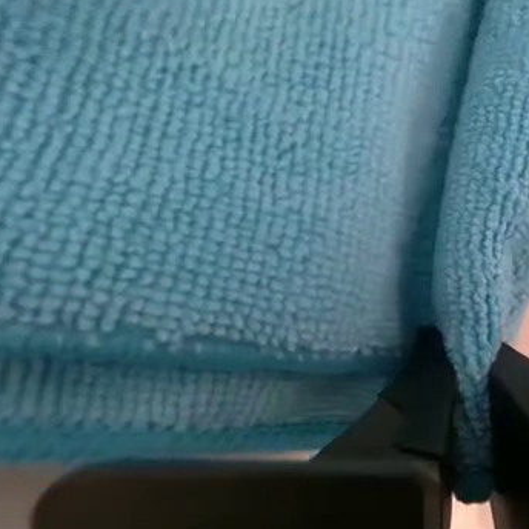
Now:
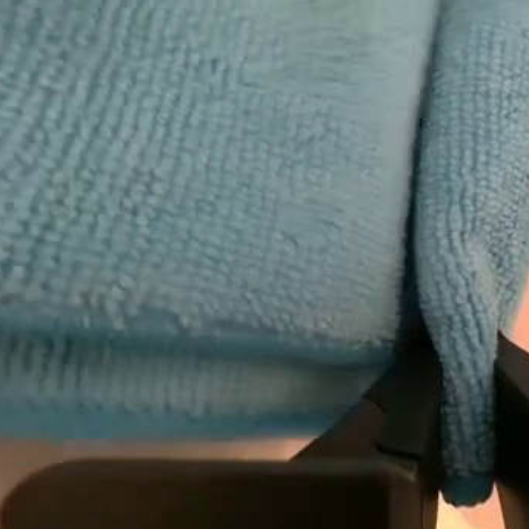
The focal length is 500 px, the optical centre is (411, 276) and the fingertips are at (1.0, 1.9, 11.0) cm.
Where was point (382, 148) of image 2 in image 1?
[366, 153]
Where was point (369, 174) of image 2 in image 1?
[355, 181]
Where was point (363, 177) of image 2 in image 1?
[348, 184]
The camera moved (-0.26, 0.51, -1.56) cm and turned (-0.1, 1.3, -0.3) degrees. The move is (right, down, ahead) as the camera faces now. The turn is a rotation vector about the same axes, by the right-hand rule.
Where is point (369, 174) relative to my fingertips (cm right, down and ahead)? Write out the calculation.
In image 1: (355, 181)
Lens distortion: small
With the camera's turn undone = (355, 181) rotated by (0.1, -1.3, 0.3) degrees = (344, 180)
Shift in x = 344 - 369 = -25 px
Pixels from centre = 344 - 411 = -67 px
Depth = (focal length * move right - pixels from centre * move ahead) / shift = (500 * (-0.26) - (-67) * (-1.56)) / (-25) = (-130 - 104.52) / (-25) = -234.52 / (-25) = 9.4 cm
Right of the camera = (x - centre x) * depth / focal length = (369 - 411) * 9.4 / 500 = -0.8 cm
Down from the camera = (y - centre y) * depth / focal length = (174 - 276) * 9.4 / 500 = -1.9 cm
Offset = (right, down, depth) - fingertips = (-0.8, -1.9, 9.4) - (1.0, 1.9, 11.0) = (-1.8, -3.8, -1.6) cm
If I closed now, would that point be between the fingertips? no
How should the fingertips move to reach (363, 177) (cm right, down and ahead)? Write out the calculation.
In image 1: (348, 184)
Lens distortion: small
With the camera's turn undone = (348, 184) rotated by (0.1, -1.3, 0.3) degrees = (337, 182)
Shift in x = 337 - 363 = -26 px
Pixels from centre = 337 - 411 = -74 px
Depth = (focal length * move right - pixels from centre * move ahead) / shift = (500 * (-0.26) - (-74) * (-1.56)) / (-26) = (-130 - 115.44) / (-26) = -245.44 / (-26) = 9.4 cm
Right of the camera = (x - centre x) * depth / focal length = (363 - 411) * 9.4 / 500 = -0.9 cm
Down from the camera = (y - centre y) * depth / focal length = (177 - 276) * 9.4 / 500 = -1.9 cm
Offset = (right, down, depth) - fingertips = (-0.9, -1.9, 9.4) - (1.0, 1.9, 11.0) = (-1.9, -3.8, -1.6) cm
If I closed now, would that point be between the fingertips? no
